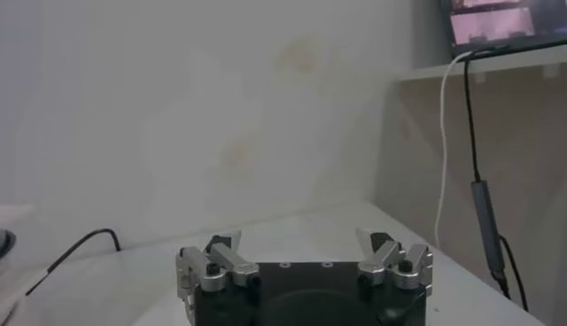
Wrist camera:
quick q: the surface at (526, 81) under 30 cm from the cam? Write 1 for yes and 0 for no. 0
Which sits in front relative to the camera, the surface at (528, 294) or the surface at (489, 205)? surface at (489, 205)
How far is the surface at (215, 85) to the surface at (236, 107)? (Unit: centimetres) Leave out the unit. 6
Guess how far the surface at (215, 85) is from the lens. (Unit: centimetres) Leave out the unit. 55
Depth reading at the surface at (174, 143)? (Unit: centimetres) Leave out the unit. 55
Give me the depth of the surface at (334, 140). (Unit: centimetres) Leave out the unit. 63
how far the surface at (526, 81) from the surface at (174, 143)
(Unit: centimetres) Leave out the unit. 80
